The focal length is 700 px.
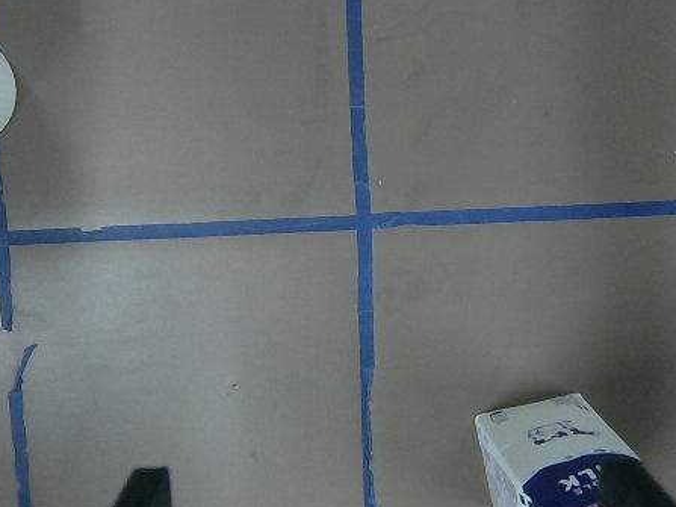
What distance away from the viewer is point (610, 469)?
0.142 m

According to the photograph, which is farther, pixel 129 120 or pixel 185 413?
pixel 185 413

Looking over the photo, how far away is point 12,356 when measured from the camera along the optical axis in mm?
485

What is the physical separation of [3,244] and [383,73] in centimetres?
27.9

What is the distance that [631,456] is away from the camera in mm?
386

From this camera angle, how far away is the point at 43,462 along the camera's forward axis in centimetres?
49.8

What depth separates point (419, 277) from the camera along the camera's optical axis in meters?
0.480

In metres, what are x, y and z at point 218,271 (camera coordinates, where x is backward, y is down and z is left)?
(-0.478, 0.012, 0.081)

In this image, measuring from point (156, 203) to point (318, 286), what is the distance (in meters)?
0.122

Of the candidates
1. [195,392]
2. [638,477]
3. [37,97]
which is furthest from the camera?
[195,392]

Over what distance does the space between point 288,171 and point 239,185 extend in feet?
0.110

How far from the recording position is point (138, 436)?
1.626 ft

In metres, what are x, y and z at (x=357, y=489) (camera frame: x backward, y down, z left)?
(-0.505, 0.166, -0.014)

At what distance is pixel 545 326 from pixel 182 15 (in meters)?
0.320

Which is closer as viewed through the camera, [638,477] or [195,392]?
[638,477]

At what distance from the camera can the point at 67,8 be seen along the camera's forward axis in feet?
1.471

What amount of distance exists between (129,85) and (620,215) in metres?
0.339

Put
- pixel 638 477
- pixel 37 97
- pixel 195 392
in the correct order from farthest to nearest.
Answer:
pixel 195 392 > pixel 37 97 > pixel 638 477

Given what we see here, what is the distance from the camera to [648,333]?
0.489 m

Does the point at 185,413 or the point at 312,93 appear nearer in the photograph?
the point at 312,93

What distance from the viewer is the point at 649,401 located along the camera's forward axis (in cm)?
49.7

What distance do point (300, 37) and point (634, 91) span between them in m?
0.223

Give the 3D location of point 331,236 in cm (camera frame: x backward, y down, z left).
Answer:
(-47.5, -1.1, 0.4)
